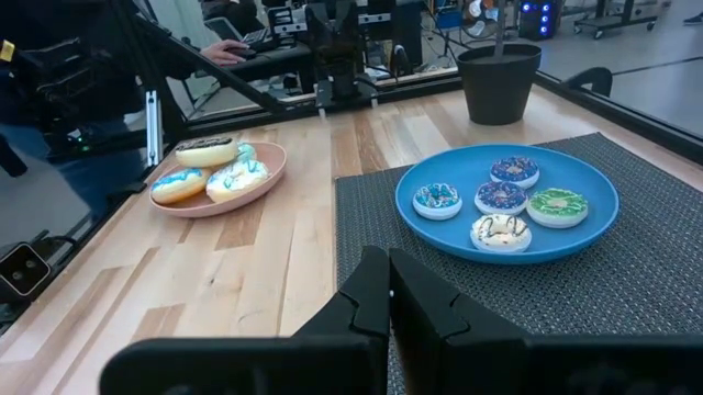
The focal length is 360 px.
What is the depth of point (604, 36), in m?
3.583
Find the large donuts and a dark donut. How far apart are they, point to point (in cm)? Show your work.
Large donuts: pixel (237, 175), depth ≈ 44.4 cm
Dark donut: pixel (205, 148), depth ≈ 46.7 cm
Difference in the image plane ≈ 6.1 cm
Depth difference = 46.7 - 44.4 = 2.3 cm
Total distance = √(difference in the image plane² + depth difference²) = √(6.1² + 2.3²) = 6.5 cm
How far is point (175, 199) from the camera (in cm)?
45.3
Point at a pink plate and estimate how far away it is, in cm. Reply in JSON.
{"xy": [209, 205], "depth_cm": 42.3}
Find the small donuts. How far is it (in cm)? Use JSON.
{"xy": [500, 196], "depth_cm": 35.4}
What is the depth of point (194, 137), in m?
0.737
